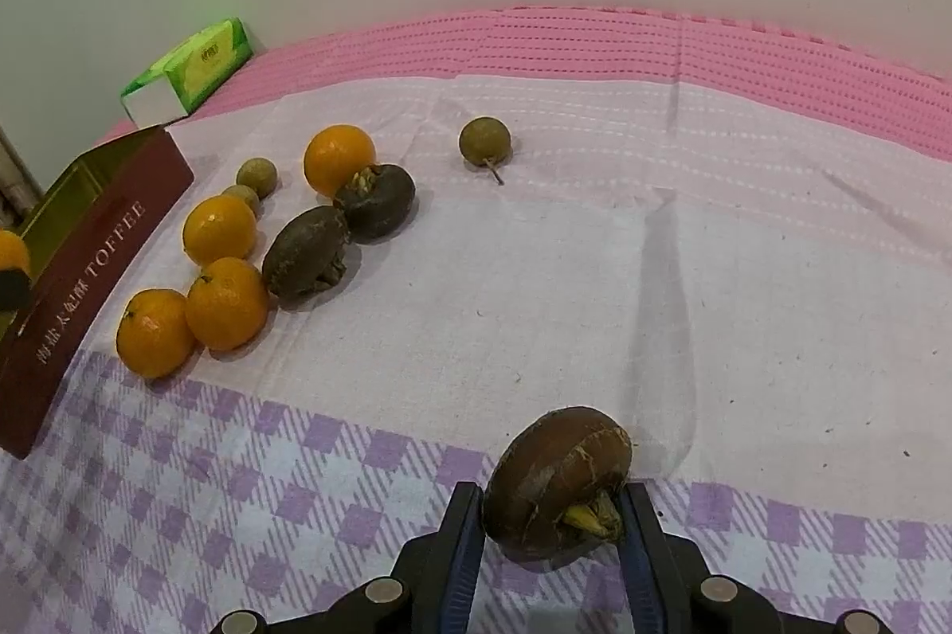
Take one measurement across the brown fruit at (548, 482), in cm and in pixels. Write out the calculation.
Actual size ≈ 2.4 cm
Edge pixels: (498, 462), (598, 502)
Size in pixels = √((598 − 498)² + (502 − 462)²) = 108 px
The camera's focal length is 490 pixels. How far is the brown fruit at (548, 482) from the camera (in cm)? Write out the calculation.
Depth = focal length × actual size / size in pixels = 490 × 2.4 / 108 = 10.9 cm
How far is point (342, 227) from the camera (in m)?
0.176
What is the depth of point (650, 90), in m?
0.252
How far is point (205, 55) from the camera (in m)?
0.331
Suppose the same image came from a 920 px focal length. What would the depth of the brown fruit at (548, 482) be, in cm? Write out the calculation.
Depth = focal length × actual size / size in pixels = 920 × 2.4 / 108 = 20.4 cm
